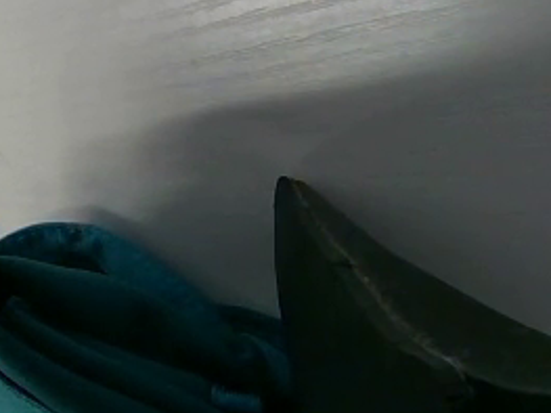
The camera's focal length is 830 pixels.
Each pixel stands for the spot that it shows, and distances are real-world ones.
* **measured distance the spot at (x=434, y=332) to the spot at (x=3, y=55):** 123mm.
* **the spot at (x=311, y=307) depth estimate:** 122mm.
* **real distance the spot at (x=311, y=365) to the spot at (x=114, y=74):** 70mm.
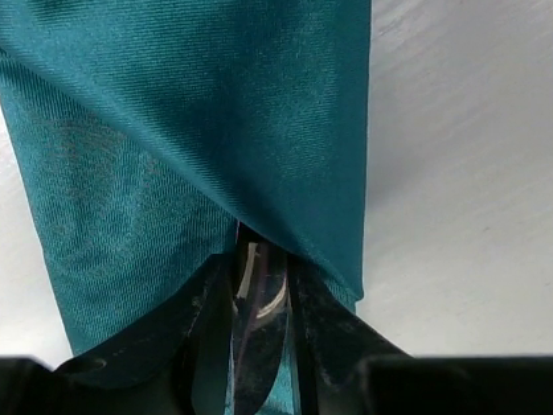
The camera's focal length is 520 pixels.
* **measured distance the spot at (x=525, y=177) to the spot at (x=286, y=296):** 80mm.
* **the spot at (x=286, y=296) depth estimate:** 148mm.
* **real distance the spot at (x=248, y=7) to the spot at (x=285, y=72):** 16mm.
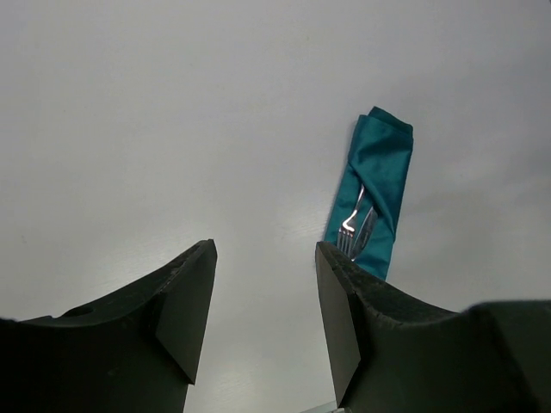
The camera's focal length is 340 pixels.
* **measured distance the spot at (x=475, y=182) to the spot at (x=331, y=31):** 324mm.
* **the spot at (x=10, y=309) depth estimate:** 396mm.
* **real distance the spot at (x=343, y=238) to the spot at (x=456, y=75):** 339mm.
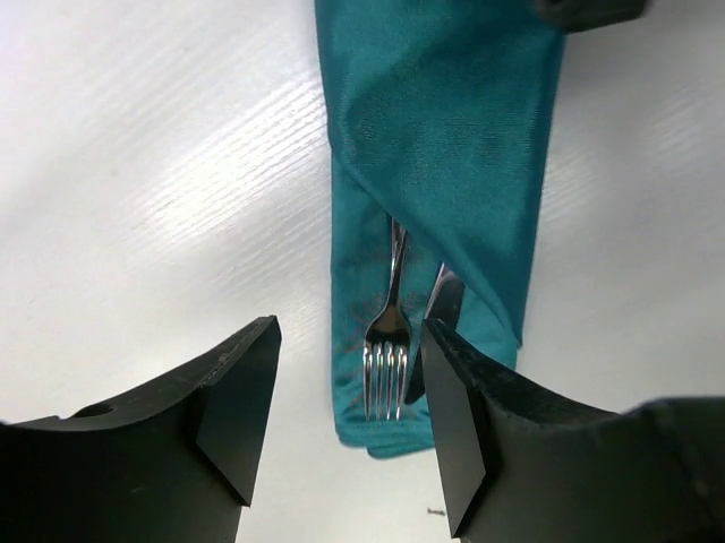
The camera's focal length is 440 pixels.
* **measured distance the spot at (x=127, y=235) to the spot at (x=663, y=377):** 283mm.
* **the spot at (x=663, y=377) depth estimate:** 226mm.
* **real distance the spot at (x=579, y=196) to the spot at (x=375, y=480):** 202mm.
